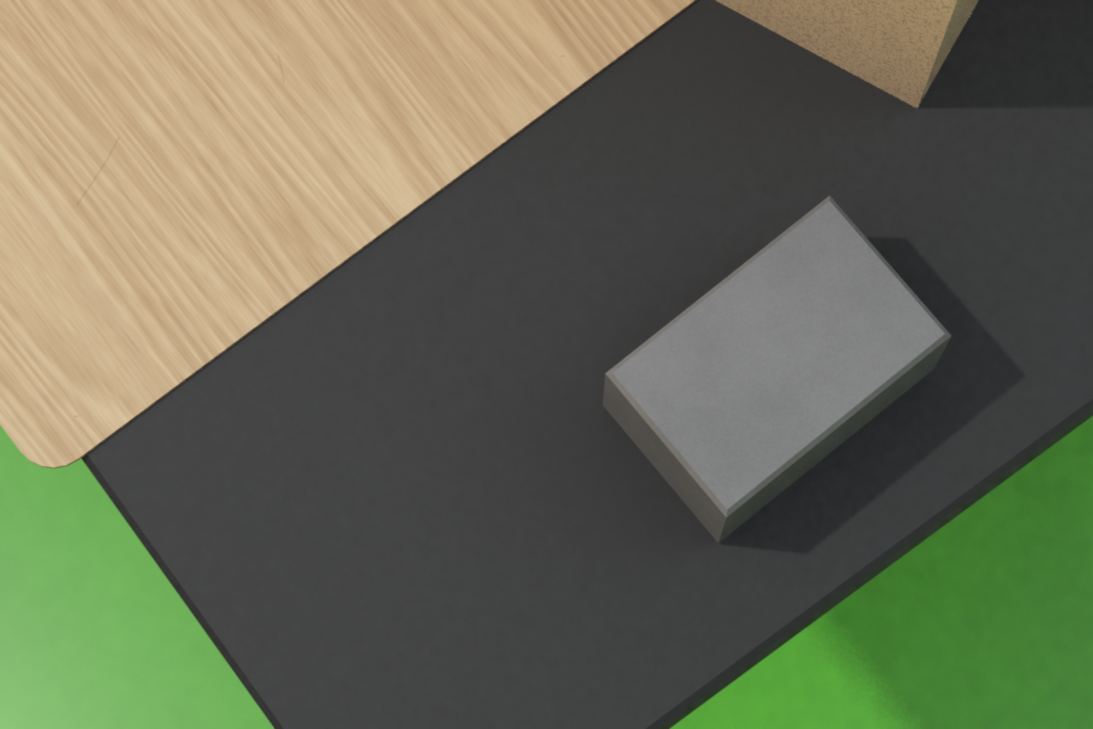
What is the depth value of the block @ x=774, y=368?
Judging by eye, the block @ x=774, y=368 is 83.3 cm from the camera.
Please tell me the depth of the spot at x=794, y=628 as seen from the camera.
The estimated depth of the spot at x=794, y=628 from the camera is 86.1 cm.
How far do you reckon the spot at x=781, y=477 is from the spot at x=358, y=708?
The spot at x=781, y=477 and the spot at x=358, y=708 are 13.2 cm apart.
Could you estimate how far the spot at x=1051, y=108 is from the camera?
The range from the camera to the spot at x=1051, y=108 is 89.3 cm.
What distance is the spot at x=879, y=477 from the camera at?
The spot at x=879, y=477 appears at a camera distance of 86.8 cm.
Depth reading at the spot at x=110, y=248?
The spot at x=110, y=248 sits 88.1 cm from the camera.
